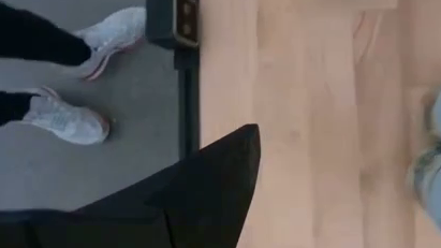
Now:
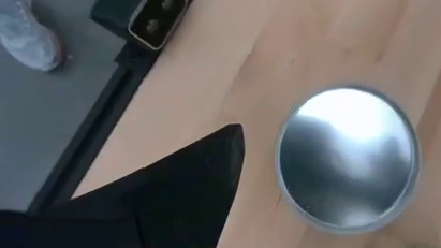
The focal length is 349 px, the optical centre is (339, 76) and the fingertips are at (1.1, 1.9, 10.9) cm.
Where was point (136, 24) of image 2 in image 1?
[178, 29]
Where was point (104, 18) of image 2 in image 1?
[157, 37]
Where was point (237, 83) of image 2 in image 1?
[261, 40]
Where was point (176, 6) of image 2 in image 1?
[193, 10]
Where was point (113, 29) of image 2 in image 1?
[163, 44]
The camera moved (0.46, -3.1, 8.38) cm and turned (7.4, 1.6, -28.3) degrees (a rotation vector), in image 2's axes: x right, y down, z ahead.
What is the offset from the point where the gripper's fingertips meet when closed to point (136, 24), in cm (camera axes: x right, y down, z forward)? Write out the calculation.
In image 1: (178, 29)
Lens distortion: small
Without the rotation = (178, 29) rotated by (-7.4, -1.6, 28.3) degrees = (201, 0)
Shift in x = 201 − 136 = 65 px
Pixels from centre = 201 − 339 = -138 px
Depth = (focal length × move right − pixels from centre × move ahead) / shift = (349 × 0.46 − (-138) × 8.38) / 65 = (160.54 − (-1156.44)) / 65 = 1316.98 / 65 = 20.3 cm
Right of the camera = (x − centre x) × depth / focal length = (136 − 339) × 20.3 / 349 = -11.8 cm
Down from the camera = (y − centre y) × depth / focal length = (24 − 76) × 20.3 / 349 = -3.0 cm
Offset = (right, down, depth) − fingertips = (-11.8, -3.0, 20.3) − (1.1, 1.9, 10.9) = (-12.9, -4.9, 9.4) cm
Is that point where the fingertips would close? no
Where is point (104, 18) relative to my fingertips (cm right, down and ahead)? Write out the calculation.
In image 1: (157, 37)
Lens distortion: small
Without the rotation = (157, 37) rotated by (-7.4, -1.6, 28.3) degrees = (178, -3)
Shift in x = 178 − 104 = 74 px
Pixels from centre = 178 − 339 = -161 px
Depth = (focal length × move right − pixels from centre × move ahead) / shift = (349 × 0.46 − (-161) × 8.38) / 74 = (160.54 − (-1349.18)) / 74 = 1509.72 / 74 = 20.4 cm
Right of the camera = (x − centre x) × depth / focal length = (104 − 339) × 20.4 / 349 = -13.7 cm
Down from the camera = (y − centre y) × depth / focal length = (18 − 76) × 20.4 / 349 = -3.4 cm
Offset = (right, down, depth) − fingertips = (-13.7, -3.4, 20.4) − (1.1, 1.9, 10.9) = (-14.8, -5.3, 9.5) cm
Is that point where the fingertips would close? no
